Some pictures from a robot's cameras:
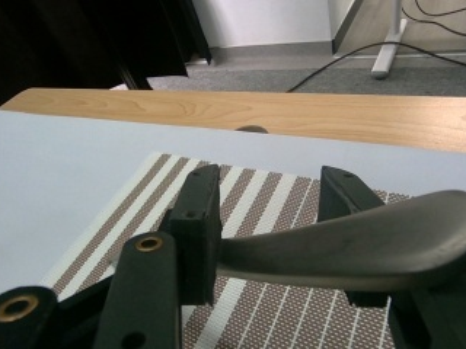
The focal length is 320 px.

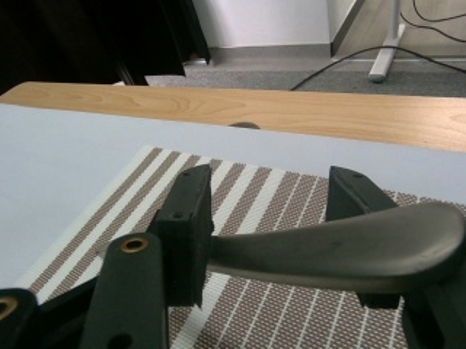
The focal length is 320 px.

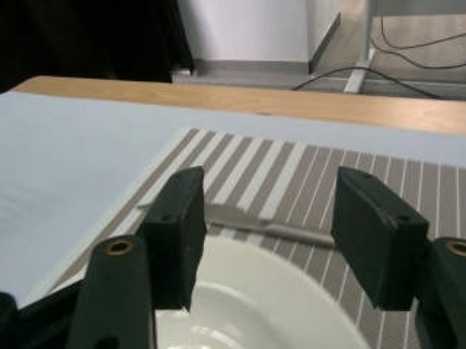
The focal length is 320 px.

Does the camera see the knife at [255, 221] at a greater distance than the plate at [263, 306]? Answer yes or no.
Yes.
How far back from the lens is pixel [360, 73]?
About 160.2 centimeters.
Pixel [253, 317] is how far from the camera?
Around 18.1 centimeters.
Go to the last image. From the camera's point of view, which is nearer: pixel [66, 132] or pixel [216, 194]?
Pixel [216, 194], by the look of it.
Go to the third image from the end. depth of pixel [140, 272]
Roughly 6.3 centimeters.
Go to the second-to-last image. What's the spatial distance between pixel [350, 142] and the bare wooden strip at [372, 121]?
Around 5.7 centimeters.
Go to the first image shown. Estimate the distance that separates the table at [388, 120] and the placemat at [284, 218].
Roughly 14.8 centimeters in a straight line.
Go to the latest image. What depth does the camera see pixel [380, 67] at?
Around 167.8 centimeters.
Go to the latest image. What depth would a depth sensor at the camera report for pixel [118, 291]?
Estimated at 5.5 centimeters.
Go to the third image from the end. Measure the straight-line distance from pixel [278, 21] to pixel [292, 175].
roughly 162.3 centimeters
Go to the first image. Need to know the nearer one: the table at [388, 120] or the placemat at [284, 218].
The closer one is the placemat.
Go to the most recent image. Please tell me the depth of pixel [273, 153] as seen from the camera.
31.0 centimeters, roughly.
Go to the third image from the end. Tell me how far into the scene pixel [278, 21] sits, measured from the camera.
About 163.6 centimeters.
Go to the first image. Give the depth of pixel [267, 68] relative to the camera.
It's 172.6 centimeters away.
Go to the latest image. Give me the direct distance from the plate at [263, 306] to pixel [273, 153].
It comes to 16.2 centimeters.
